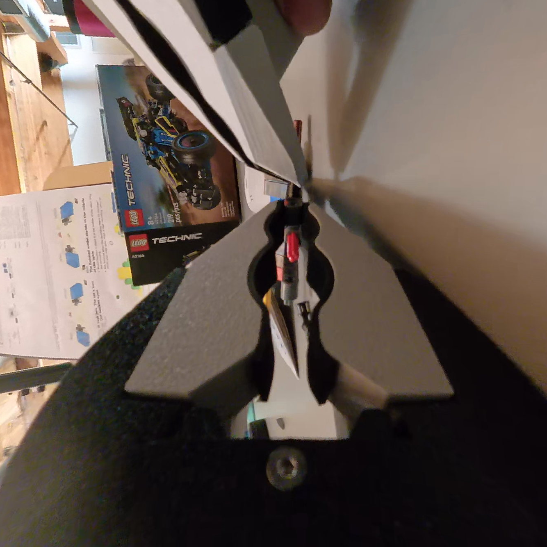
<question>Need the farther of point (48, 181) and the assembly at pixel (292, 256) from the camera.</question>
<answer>point (48, 181)</answer>
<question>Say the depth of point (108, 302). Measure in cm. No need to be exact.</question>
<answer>56 cm</answer>
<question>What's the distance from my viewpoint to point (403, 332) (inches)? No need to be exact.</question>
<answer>3 in</answer>
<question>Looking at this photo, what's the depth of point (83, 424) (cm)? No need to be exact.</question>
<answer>6 cm</answer>
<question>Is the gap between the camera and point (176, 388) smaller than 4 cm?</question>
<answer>nope</answer>
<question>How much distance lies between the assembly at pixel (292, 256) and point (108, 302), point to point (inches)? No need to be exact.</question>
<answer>20 in</answer>
